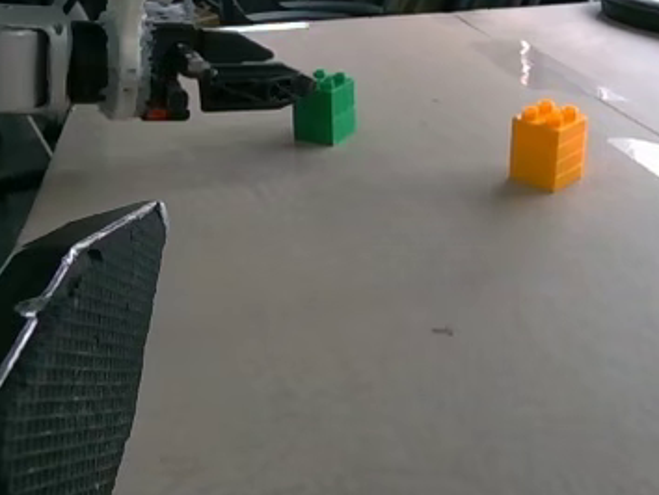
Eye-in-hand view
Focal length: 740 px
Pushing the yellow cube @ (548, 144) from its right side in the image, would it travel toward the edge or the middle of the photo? The middle
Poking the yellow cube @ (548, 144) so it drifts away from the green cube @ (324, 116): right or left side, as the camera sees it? Left
